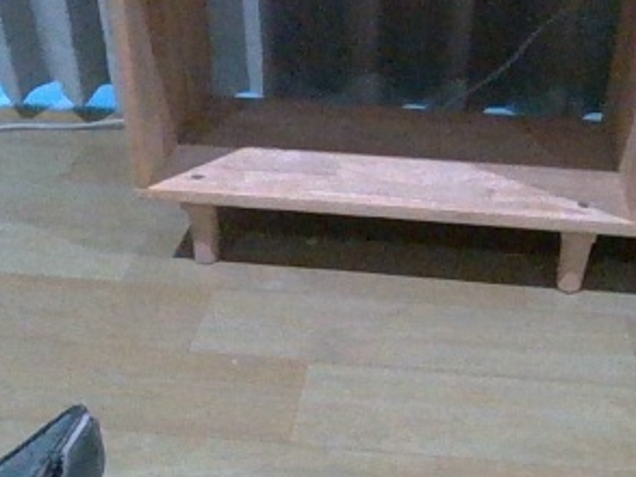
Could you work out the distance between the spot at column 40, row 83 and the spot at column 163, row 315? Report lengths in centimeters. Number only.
57.8
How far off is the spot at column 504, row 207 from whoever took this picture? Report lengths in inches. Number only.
39.1
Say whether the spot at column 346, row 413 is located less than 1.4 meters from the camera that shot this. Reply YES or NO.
YES
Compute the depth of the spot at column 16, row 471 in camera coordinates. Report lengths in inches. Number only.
3.4
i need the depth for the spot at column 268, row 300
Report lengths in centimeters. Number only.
105.3
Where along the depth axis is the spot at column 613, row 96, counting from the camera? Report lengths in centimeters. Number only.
107.6
